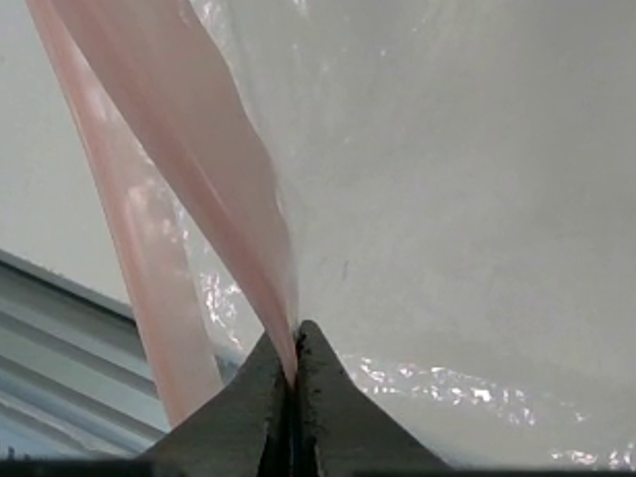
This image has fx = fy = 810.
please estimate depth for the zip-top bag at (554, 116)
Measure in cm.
30.0 cm.
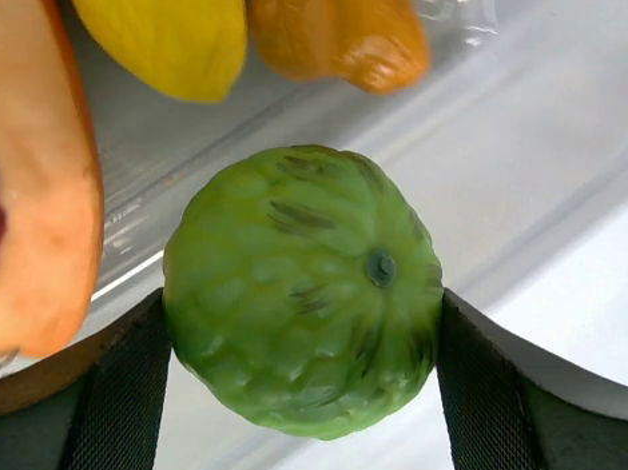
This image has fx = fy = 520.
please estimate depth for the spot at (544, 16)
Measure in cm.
25.6 cm.
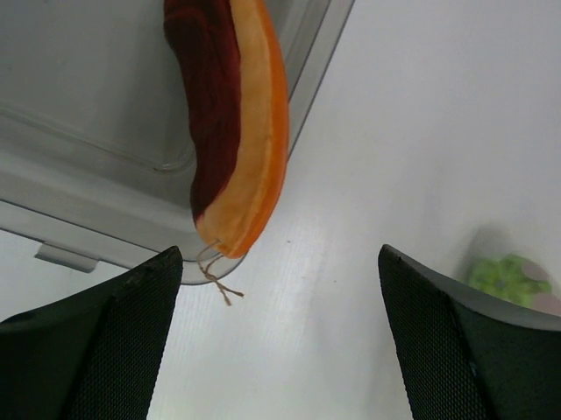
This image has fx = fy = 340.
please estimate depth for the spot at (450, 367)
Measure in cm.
8.5 cm.
